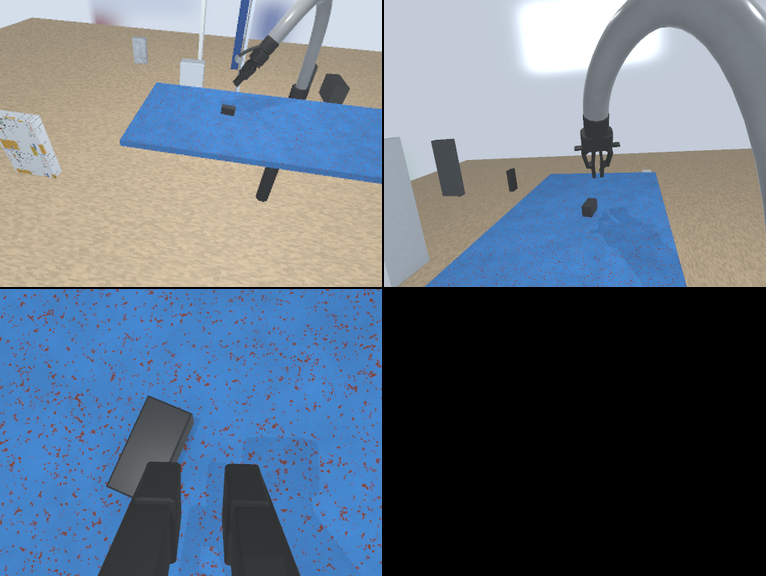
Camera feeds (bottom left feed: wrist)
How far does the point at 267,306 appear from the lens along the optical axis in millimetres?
234

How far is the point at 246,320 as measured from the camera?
9.16 inches

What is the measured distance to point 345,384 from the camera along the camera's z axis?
0.223 metres

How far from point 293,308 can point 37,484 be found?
0.226m

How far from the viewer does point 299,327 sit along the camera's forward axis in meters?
0.230

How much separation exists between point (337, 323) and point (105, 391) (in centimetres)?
17.9

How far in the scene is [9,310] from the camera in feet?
0.791

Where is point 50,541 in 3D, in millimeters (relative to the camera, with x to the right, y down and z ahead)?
(-96, 74, 215)

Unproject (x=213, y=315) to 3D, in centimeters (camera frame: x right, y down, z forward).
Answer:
(1.7, -8.8, 23.4)

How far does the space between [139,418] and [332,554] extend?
0.156 m

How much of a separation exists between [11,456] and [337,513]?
0.231 metres

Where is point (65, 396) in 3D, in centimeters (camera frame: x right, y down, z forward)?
(-9.1, -2.6, 22.9)

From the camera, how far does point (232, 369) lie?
227mm

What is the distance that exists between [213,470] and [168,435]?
49 mm

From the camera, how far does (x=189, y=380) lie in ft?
0.746

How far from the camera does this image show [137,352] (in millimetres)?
232

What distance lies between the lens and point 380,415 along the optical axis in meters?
0.218
